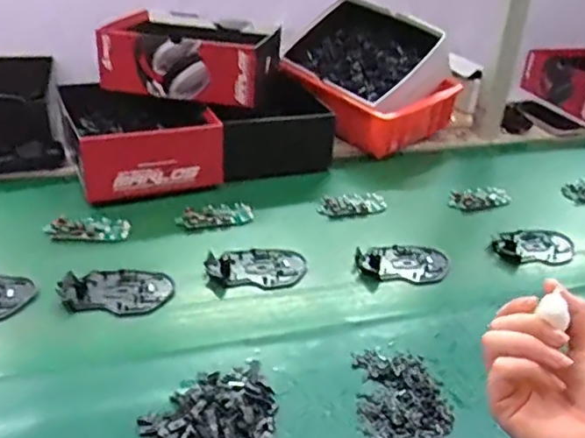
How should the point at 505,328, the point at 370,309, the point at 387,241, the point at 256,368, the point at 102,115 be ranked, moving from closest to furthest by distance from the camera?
the point at 505,328
the point at 256,368
the point at 370,309
the point at 387,241
the point at 102,115

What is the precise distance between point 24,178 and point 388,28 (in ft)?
2.06

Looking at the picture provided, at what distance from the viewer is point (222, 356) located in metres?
0.60

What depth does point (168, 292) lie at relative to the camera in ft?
2.25

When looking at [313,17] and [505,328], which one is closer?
[505,328]

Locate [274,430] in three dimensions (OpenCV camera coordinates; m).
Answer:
(-0.015, 0.179, 0.518)

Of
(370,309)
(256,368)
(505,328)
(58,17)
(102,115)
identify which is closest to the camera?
(505,328)

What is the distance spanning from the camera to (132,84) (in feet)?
3.01

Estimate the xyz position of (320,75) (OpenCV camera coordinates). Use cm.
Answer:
(4.8, -24.4, 103.8)

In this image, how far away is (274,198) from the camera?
33.82 inches

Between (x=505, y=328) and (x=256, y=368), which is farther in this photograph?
(x=256, y=368)

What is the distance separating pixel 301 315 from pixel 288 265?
0.09 m

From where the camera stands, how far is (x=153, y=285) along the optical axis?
26.98 inches

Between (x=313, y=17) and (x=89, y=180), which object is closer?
(x=89, y=180)

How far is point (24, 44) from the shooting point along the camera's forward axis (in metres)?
1.33

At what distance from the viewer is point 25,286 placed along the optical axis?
0.67m

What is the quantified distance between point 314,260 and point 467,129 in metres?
0.53

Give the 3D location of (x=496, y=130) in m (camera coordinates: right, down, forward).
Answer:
(0.370, -0.161, 1.095)

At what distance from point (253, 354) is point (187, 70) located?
0.47m

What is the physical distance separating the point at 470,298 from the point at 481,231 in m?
0.14

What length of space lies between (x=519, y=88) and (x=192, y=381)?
118.3 cm

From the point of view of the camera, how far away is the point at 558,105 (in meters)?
1.33

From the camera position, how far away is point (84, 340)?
2.010 ft
